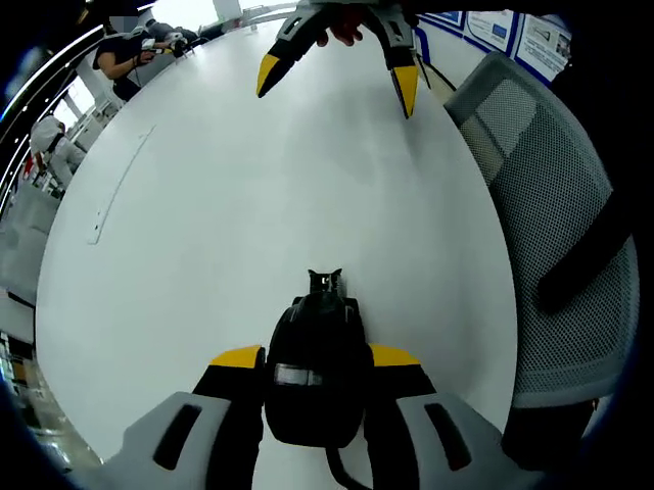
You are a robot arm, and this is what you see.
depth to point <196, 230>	210 mm
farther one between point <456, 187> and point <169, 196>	point <169, 196>
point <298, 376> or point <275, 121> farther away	point <275, 121>
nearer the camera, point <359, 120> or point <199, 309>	point <199, 309>
